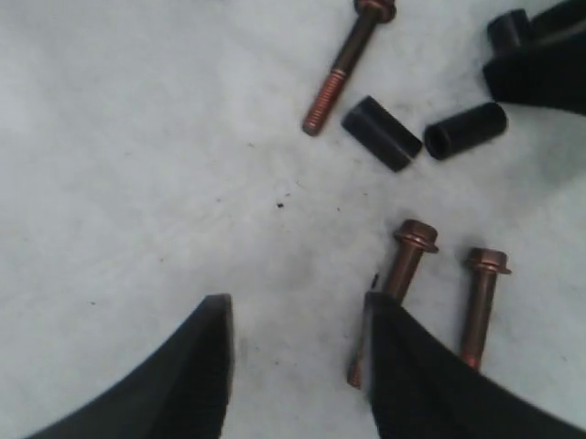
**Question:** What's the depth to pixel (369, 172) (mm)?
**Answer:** 211 millimetres

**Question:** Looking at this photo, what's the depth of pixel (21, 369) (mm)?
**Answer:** 168 millimetres

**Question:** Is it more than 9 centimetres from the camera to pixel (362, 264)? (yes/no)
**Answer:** Yes

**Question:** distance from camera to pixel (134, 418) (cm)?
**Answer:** 6.6 centimetres

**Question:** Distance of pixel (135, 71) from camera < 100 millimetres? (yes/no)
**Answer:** No

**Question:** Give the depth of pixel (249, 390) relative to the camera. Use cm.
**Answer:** 18.7 centimetres

